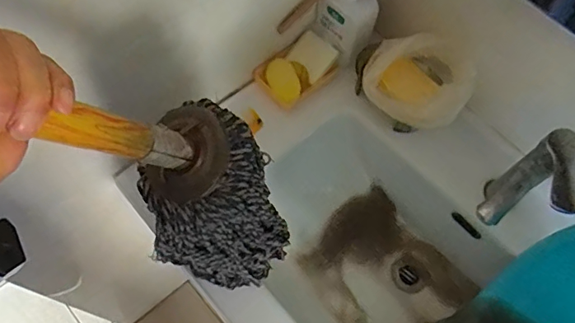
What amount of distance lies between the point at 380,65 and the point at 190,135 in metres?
0.372

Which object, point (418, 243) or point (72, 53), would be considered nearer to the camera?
point (72, 53)

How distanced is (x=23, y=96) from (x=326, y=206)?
2.048 feet

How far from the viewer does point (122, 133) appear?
30.6cm

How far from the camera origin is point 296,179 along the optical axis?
775 mm

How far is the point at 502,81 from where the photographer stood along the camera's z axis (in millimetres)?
743

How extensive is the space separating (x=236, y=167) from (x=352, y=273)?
0.467m

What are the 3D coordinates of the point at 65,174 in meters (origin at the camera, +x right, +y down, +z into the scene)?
(-0.301, 0.017, 0.632)

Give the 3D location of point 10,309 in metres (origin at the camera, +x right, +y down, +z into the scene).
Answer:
(-0.802, 0.428, 1.348)

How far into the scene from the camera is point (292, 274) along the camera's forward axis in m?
0.786

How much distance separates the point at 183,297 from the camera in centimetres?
139.7

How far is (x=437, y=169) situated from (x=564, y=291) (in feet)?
0.894

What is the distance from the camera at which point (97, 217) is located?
0.744 meters

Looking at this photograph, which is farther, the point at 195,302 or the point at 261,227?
the point at 195,302

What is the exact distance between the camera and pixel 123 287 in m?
1.362

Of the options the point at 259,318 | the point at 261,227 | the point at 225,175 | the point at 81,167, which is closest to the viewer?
the point at 225,175

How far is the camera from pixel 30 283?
78.6cm

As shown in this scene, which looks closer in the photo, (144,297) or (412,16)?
(412,16)

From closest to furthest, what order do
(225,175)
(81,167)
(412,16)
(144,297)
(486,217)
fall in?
1. (225,175)
2. (486,217)
3. (81,167)
4. (412,16)
5. (144,297)

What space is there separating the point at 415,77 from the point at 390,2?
0.390ft

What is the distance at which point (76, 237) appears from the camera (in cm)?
75.3

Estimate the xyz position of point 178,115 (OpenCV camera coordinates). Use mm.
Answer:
(-94, -39, 400)

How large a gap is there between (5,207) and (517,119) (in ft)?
2.531
